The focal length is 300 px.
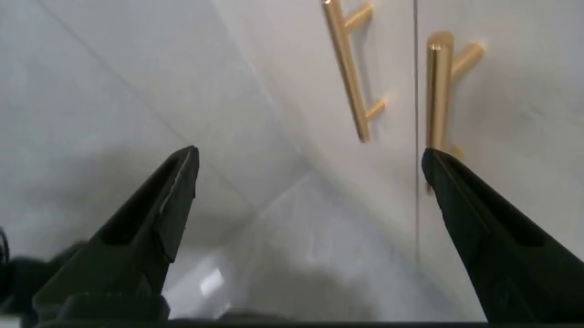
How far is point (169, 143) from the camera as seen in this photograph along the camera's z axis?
624 mm

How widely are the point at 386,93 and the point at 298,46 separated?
0.142 metres

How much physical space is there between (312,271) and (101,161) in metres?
0.566

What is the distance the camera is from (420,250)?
51.9 cm

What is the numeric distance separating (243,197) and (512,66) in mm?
757

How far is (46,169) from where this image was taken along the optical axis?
1.727 ft

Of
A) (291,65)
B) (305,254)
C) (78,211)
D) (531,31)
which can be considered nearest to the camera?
(531,31)

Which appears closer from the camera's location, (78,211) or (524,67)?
(524,67)

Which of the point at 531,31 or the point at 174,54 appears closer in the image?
the point at 531,31

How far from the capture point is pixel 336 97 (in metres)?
0.359

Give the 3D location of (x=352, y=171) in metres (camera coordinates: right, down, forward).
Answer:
(0.106, 0.016, 0.517)

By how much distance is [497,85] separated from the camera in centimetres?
16.1

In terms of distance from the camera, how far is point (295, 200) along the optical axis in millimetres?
923

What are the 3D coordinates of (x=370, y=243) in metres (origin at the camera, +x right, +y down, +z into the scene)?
(0.207, 0.212, 0.774)

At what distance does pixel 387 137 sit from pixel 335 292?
562 millimetres

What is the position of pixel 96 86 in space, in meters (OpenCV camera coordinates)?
(-0.319, -0.125, 0.485)

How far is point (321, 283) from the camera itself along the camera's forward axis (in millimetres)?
779

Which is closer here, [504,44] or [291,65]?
[504,44]

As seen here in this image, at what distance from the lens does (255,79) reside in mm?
638

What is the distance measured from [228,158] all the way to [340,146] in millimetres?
345

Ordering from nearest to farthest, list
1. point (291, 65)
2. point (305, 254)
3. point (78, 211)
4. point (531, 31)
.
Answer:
point (531, 31) < point (291, 65) < point (78, 211) < point (305, 254)

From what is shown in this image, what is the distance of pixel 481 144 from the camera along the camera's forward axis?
0.663 ft

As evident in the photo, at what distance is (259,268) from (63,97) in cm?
64.4
